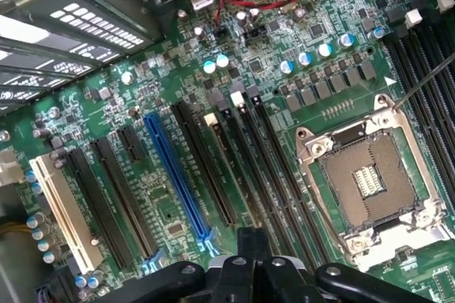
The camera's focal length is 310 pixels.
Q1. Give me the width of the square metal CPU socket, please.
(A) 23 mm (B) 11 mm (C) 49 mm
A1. C

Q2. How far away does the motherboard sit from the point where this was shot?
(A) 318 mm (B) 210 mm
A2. B

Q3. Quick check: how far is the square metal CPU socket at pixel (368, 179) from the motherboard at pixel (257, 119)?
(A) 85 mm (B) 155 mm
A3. A

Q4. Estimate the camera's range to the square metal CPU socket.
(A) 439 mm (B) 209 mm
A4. B

